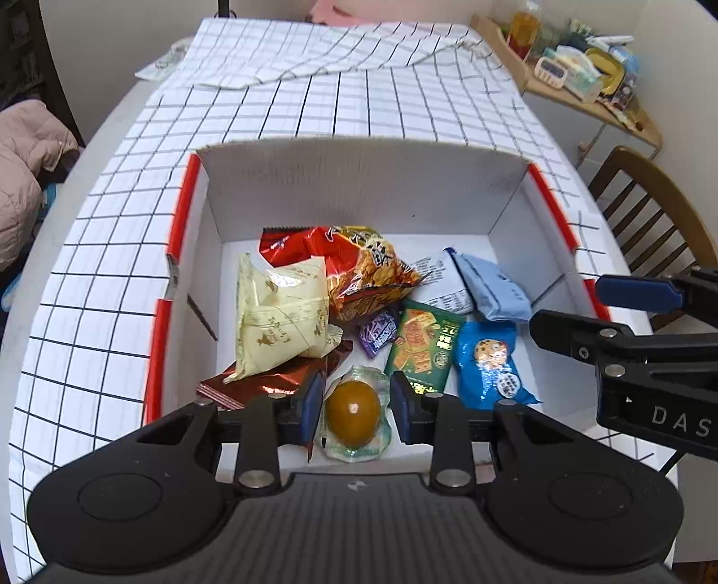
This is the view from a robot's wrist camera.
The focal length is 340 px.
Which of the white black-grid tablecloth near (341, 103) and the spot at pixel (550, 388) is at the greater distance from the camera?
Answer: The white black-grid tablecloth near (341, 103)
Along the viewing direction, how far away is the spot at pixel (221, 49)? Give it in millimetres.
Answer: Around 498 millimetres
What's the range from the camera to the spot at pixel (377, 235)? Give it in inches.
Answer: Around 9.2 inches
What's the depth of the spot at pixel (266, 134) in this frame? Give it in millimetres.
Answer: Around 386 millimetres
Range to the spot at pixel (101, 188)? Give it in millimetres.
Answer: Around 318 millimetres
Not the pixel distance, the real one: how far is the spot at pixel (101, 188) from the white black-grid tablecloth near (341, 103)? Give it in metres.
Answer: Around 0.357 metres
